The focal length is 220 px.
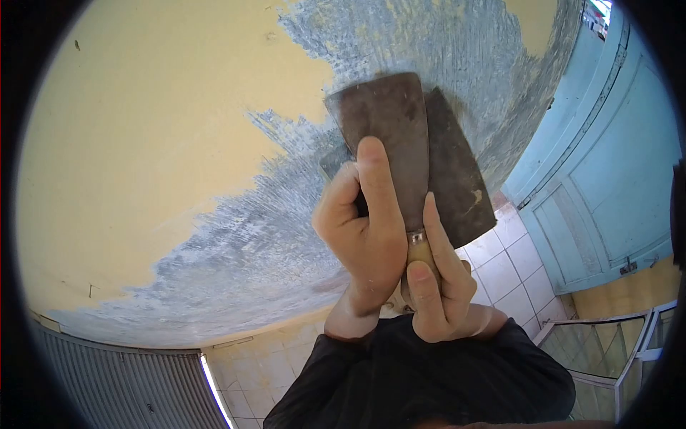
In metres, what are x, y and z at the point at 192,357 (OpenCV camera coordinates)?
(-1.544, 1.382, 1.361)

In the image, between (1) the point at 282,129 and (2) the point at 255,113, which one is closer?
(2) the point at 255,113

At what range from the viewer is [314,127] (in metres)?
0.162

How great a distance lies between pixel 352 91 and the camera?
0.138 metres

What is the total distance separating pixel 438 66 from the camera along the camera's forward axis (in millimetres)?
143

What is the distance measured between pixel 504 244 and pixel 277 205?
170.6 cm

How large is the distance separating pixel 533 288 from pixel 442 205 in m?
1.764

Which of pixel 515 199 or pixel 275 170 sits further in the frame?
pixel 515 199

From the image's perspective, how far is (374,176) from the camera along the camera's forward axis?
143 millimetres

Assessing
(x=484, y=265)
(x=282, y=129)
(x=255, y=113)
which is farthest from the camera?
(x=484, y=265)

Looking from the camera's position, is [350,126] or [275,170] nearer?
[350,126]

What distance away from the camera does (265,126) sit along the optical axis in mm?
140

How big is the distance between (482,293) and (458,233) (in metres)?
1.480

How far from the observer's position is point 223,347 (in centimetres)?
148.9

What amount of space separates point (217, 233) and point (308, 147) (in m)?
0.149

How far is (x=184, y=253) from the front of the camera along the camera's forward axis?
21.9 centimetres

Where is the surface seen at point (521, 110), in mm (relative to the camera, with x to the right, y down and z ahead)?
(262, -161, 236)

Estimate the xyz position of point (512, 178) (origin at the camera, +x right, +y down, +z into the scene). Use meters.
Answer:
(1.356, -0.309, 1.475)

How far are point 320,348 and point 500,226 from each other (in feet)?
5.464

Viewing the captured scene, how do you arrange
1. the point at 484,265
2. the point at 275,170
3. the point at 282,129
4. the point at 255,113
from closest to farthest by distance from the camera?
the point at 255,113
the point at 282,129
the point at 275,170
the point at 484,265

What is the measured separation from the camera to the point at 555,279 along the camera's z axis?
1.104 meters

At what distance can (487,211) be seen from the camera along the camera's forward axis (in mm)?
178

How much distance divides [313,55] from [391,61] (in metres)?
0.058
